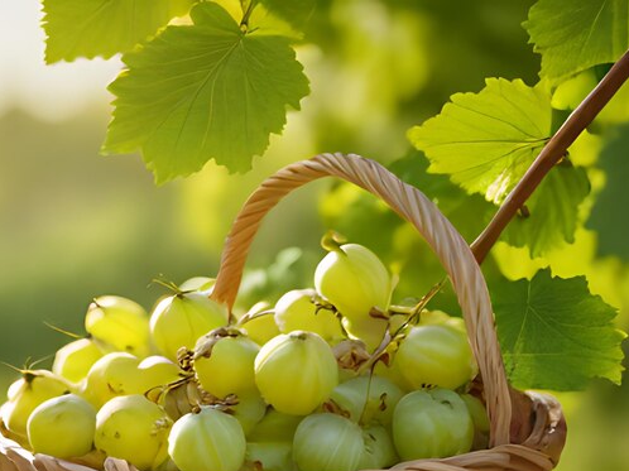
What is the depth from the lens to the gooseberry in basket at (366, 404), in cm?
54.3
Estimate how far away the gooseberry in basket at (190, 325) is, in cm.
56.9
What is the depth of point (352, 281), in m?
0.554
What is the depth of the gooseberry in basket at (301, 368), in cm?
52.4
